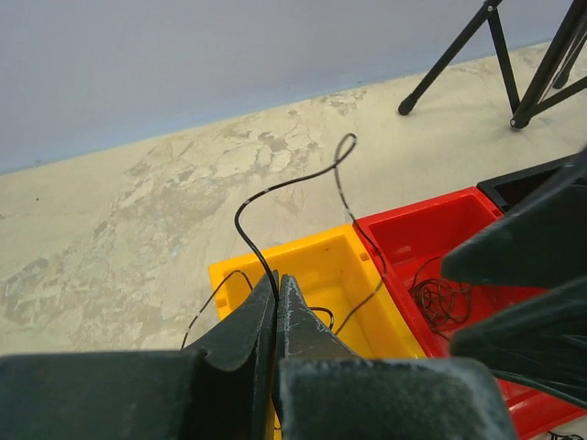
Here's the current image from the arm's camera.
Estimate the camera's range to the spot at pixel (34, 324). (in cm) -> I'd say 33.1 cm.
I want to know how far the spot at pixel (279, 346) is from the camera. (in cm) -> The camera is 7.8 cm from the spot at pixel (279, 346).
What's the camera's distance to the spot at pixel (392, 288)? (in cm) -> 25.5 cm from the camera.
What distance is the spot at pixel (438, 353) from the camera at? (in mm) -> Close to 225 mm.
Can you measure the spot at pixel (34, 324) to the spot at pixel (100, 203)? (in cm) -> Estimated: 15.1 cm.
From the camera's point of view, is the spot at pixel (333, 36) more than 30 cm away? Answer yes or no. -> Yes
